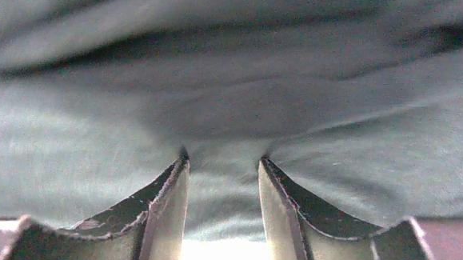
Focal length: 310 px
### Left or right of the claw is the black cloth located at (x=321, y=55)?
right

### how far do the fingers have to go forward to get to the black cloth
~12 mm

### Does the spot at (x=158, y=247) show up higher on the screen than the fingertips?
no

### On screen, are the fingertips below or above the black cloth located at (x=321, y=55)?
below

